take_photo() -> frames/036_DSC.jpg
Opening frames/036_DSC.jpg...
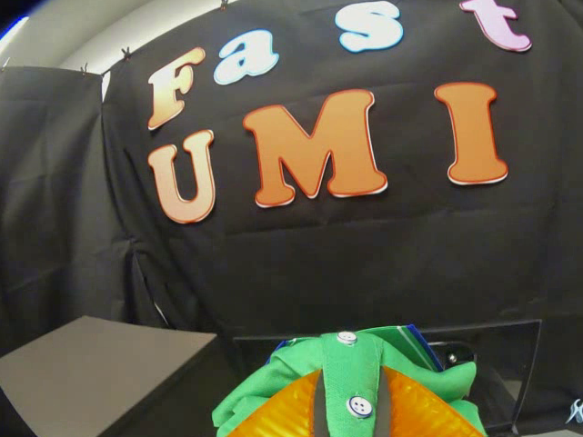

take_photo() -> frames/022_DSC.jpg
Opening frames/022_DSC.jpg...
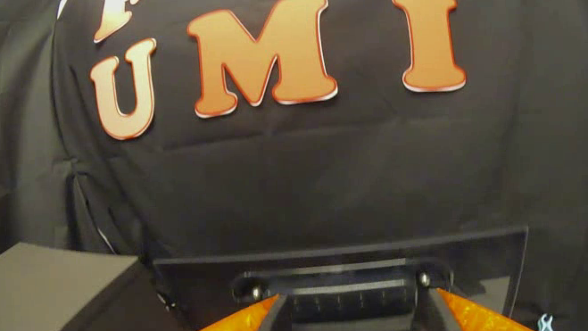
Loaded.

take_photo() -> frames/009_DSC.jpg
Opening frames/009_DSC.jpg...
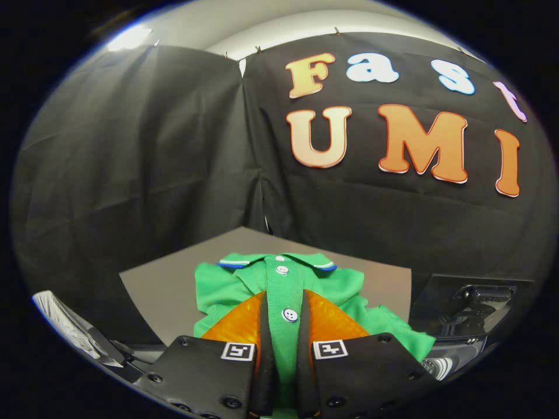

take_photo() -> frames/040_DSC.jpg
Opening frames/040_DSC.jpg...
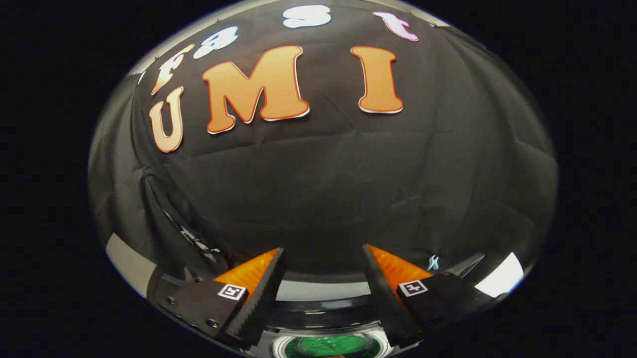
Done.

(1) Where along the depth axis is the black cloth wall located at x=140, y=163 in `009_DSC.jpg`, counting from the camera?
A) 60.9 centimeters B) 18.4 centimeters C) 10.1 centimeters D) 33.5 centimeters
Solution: A)
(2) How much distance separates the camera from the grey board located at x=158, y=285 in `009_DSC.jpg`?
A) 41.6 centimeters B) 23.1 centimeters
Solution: B)
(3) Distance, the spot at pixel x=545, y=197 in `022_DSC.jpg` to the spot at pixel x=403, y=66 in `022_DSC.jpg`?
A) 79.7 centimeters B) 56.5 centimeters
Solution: B)
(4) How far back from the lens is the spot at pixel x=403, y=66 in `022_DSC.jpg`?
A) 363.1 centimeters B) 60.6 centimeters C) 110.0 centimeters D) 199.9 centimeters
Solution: B)
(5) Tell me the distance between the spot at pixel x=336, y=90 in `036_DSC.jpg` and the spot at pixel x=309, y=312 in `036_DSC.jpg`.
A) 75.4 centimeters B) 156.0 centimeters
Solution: A)
